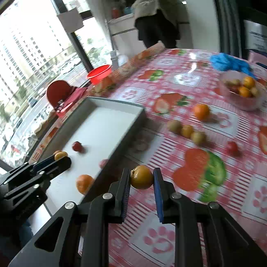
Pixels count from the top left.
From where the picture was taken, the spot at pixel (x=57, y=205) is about 204mm away.
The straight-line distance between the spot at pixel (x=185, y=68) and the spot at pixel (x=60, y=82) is 1267mm.
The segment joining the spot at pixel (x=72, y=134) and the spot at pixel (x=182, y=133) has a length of 278mm.
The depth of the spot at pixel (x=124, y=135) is 217mm.
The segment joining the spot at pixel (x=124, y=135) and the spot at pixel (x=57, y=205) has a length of 211mm.
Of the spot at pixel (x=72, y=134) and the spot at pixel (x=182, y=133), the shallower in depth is the spot at pixel (x=182, y=133).
